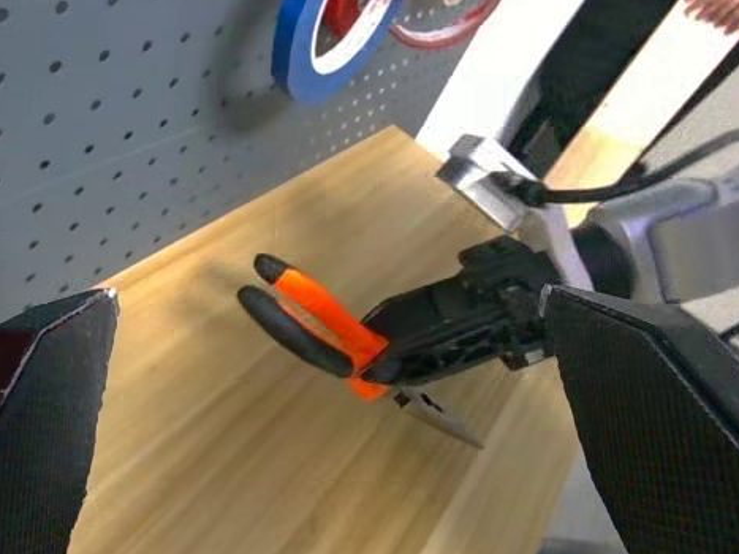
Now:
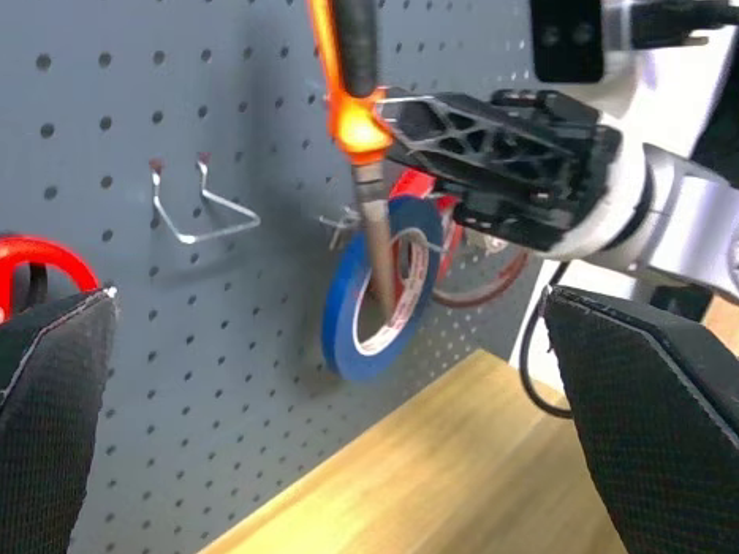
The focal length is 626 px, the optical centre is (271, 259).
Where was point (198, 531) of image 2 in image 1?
[91, 264]
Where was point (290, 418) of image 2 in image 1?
[208, 150]
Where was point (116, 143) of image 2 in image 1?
out of view
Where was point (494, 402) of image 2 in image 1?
[404, 178]
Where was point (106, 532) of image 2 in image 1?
out of view
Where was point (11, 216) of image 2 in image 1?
out of view
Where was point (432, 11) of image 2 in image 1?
out of view
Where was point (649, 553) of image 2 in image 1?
on the gripper
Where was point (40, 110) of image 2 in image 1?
out of view
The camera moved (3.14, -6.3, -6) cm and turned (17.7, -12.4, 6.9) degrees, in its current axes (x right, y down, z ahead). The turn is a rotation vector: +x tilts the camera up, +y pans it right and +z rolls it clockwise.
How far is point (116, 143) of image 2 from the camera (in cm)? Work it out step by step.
Match in image 1: out of view, so can't triangulate
Depth by eye ≈ 26.3 cm
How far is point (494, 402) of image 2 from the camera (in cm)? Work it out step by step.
Match in image 1: (404, 178)
Lens distortion: small
Corrected for the turn = (404, 178) rotated by (-17.7, 12.4, -6.9) degrees = (557, 349)
Shift in x = 557 - 494 = 63 px
Pixels from centre = 557 - 271 = 286 px
Depth = (focal length * move right - pixels from centre * move ahead) / shift = (626 * 3.14 - 286 * (-6)) / 63 = (1965.64 - (-1716)) / 63 = 3681.64 / 63 = 58.4 cm
